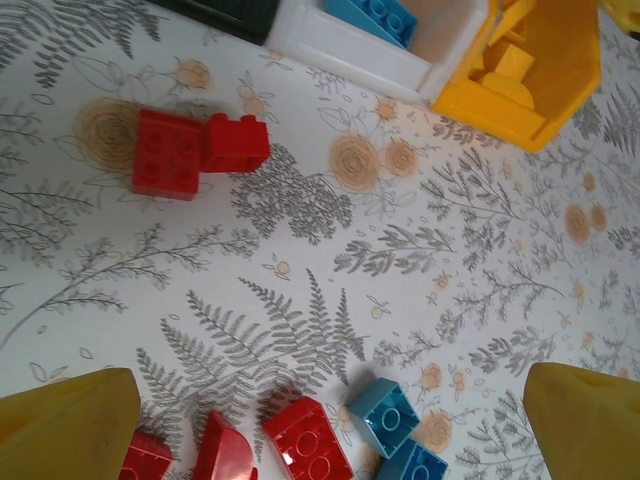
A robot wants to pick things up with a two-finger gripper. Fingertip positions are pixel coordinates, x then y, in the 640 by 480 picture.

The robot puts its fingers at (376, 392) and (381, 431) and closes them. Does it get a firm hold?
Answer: No

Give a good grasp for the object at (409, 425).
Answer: [[345, 444], [403, 385]]

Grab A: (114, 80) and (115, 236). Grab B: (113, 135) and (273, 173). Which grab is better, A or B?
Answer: B

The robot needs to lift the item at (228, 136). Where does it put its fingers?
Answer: [[197, 220], [201, 104]]

